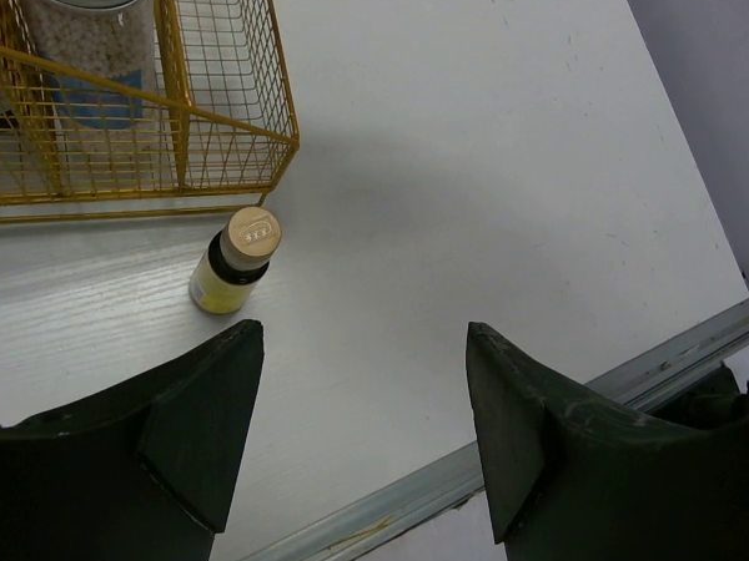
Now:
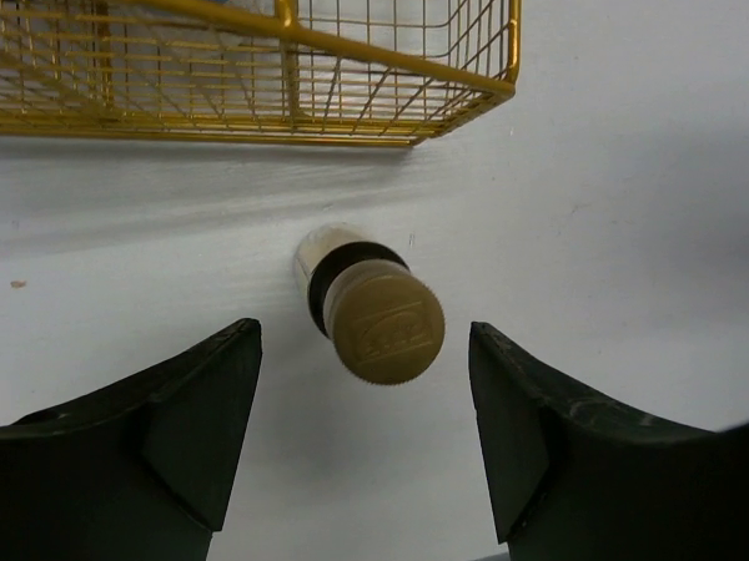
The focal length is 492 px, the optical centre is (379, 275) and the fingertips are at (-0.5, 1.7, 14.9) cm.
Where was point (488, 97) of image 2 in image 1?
[290, 148]
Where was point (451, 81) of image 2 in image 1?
[265, 134]
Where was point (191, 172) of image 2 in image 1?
[107, 238]
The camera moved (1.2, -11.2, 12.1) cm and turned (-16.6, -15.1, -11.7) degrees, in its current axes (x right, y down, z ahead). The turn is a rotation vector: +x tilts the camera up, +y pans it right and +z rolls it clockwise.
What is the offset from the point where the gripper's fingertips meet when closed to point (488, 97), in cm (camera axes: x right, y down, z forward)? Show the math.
Match in image 1: (290, 148)
Lens distortion: small
Corrected for the turn = (290, 148) rotated by (16.6, 15.1, 11.7) degrees = (465, -24)
Parallax in y = -24 - 97 = -121 px
Pixels from centre = -24 - 275 = -299 px
Depth = (focal length * move down - pixels from centre * move ahead) / parallax = (492 * (-11.2) - (-299) * 12.1) / (-121) = (-5510.4 - (-3617.9)) / (-121) = -1892.5 / (-121) = 15.6 cm
Right of the camera = (x - centre x) * depth / focal length = (488 - 379) * 15.6 / 492 = 3.5 cm
Down from the camera = (y - centre y) * depth / focal length = (97 - 275) * 15.6 / 492 = -5.6 cm
Offset = (right, down, depth) - fingertips = (3.5, -5.6, 15.6) - (-0.5, 1.7, 14.9) = (4.0, -7.3, 0.7) cm
Between the fingers? no
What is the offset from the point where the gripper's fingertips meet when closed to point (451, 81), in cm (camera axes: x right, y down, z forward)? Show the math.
Match in image 1: (265, 134)
Lens distortion: small
Corrected for the turn = (265, 134) rotated by (16.6, 15.1, 11.7) degrees = (440, -45)
Parallax in y = -45 - 81 = -126 px
Pixels from centre = -45 - 275 = -320 px
Depth = (focal length * move down - pixels from centre * move ahead) / parallax = (492 * (-11.2) - (-320) * 12.1) / (-126) = (-5510.4 - (-3872)) / (-126) = -1638.4 / (-126) = 13.0 cm
Right of the camera = (x - centre x) * depth / focal length = (451 - 379) * 13.0 / 492 = 1.9 cm
Down from the camera = (y - centre y) * depth / focal length = (81 - 275) * 13.0 / 492 = -5.1 cm
Offset = (right, down, depth) - fingertips = (1.9, -5.1, 13.0) - (-0.5, 1.7, 14.9) = (2.4, -6.8, -1.9) cm
Between the fingers? no
